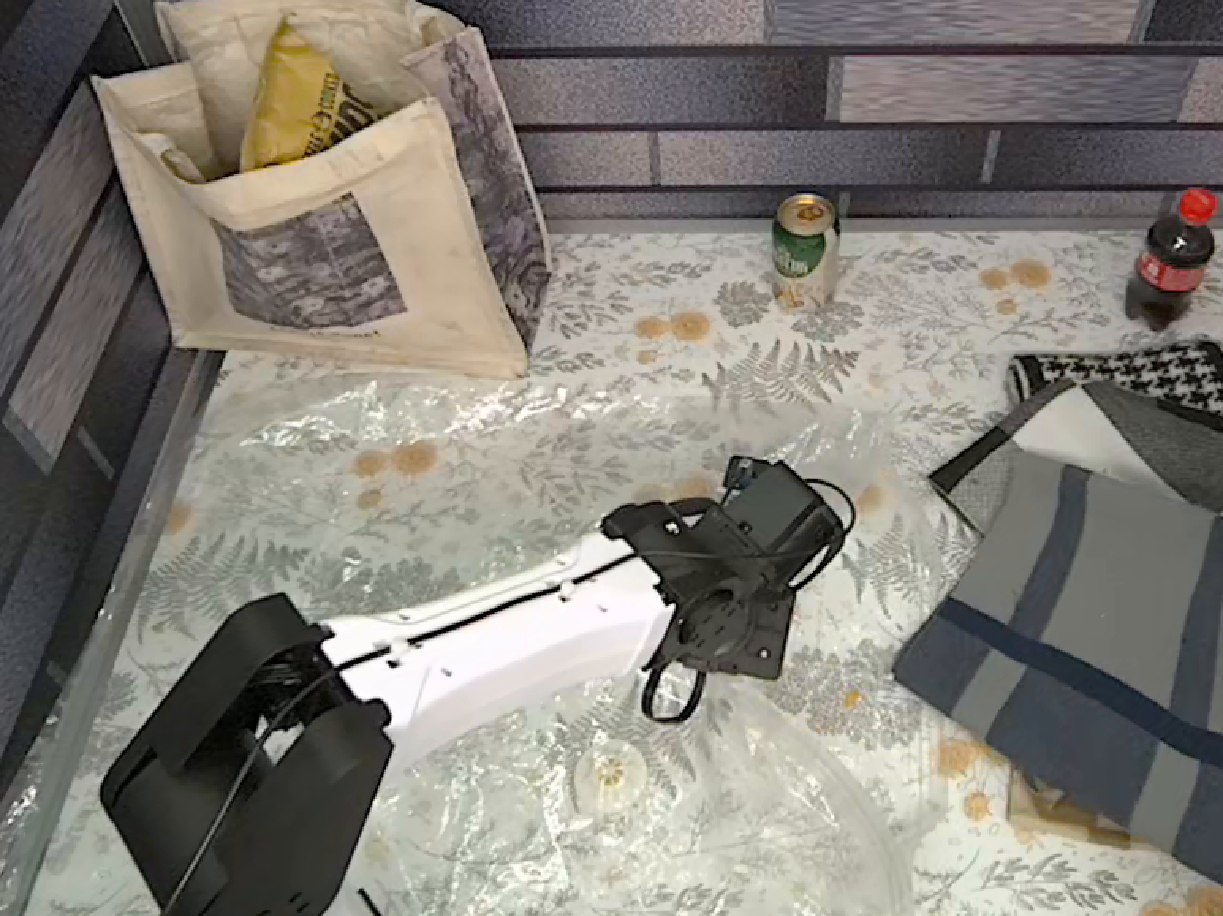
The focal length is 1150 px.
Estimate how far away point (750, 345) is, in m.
1.138
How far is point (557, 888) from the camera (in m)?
0.817
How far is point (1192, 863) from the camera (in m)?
0.760
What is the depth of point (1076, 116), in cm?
116.8
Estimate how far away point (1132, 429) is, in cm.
95.9
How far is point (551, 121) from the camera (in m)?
1.171
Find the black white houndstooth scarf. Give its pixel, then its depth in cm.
(1198, 377), 105.9 cm
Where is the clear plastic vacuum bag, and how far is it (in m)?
(764, 804), 0.856 m
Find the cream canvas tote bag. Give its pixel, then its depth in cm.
(413, 242), 100.8 cm
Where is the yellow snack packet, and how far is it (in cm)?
(298, 106), 99.7 cm
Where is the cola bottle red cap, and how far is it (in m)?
(1166, 280), 1.092 m
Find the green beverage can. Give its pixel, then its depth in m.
(809, 225), 1.088 m
